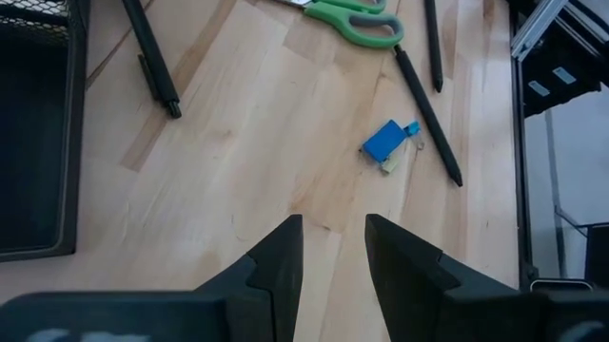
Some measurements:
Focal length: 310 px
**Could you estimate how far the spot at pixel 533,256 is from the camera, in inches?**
11.4 inches

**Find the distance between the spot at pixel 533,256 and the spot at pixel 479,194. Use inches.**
3.2 inches

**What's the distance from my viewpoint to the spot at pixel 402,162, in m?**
0.257 meters

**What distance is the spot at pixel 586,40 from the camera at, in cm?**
49.2 centimeters

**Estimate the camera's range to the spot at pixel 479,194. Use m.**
0.289 meters

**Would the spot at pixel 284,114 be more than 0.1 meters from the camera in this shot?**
Yes

